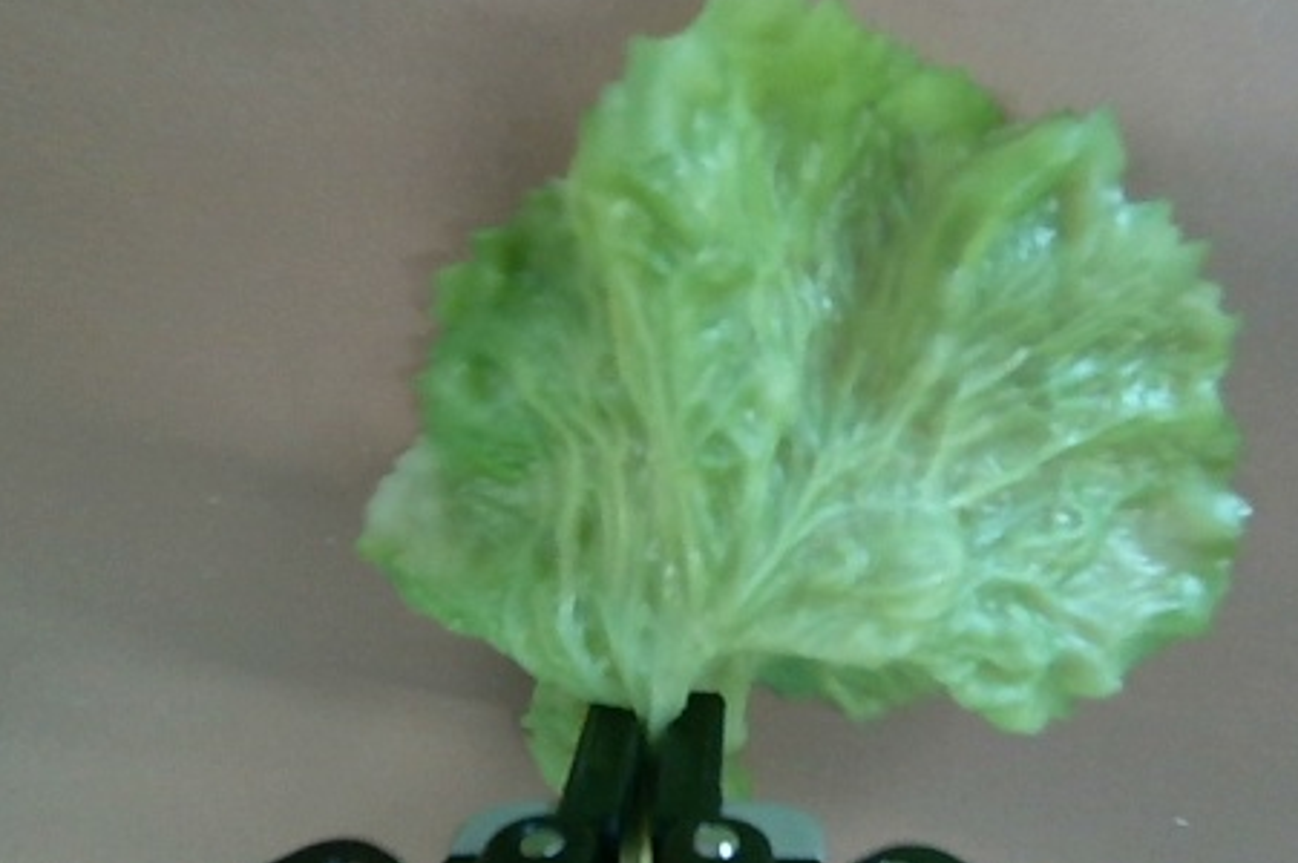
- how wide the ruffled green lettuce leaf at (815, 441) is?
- About 10.2 centimeters.
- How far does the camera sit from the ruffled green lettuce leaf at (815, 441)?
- About 14.0 centimeters.
